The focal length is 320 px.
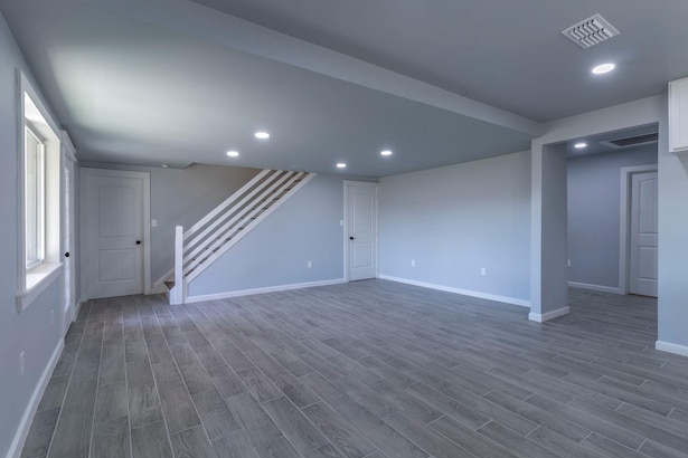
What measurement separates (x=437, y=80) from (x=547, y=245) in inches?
104

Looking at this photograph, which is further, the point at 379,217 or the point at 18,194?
the point at 379,217

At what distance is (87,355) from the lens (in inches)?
122

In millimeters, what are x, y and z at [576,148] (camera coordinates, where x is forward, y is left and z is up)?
(5005, -3656, 1274)

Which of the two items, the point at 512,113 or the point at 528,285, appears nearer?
the point at 512,113

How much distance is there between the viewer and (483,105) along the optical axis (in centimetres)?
318

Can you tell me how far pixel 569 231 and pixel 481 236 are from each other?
7.14 ft

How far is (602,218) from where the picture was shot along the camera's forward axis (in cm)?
569

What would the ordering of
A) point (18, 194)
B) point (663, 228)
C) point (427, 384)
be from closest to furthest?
1. point (18, 194)
2. point (427, 384)
3. point (663, 228)

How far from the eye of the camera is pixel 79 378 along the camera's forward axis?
2.64 metres

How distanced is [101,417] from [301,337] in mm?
1799

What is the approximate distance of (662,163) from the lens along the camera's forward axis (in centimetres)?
302

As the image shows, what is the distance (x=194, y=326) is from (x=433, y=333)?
9.32ft

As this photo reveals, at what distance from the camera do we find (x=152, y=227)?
19.3 feet

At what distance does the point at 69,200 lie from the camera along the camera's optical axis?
4.08m

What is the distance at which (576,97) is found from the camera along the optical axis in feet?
9.96

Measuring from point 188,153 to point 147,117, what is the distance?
5.47 feet

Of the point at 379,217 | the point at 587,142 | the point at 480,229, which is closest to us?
the point at 587,142

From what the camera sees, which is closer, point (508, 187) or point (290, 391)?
point (290, 391)

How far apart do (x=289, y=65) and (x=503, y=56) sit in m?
1.51

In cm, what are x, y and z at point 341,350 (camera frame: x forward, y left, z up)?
(317, 2, -119)

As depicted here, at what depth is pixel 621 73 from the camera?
8.31 feet

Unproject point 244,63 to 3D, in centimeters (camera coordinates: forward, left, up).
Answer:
(206, 63, 105)
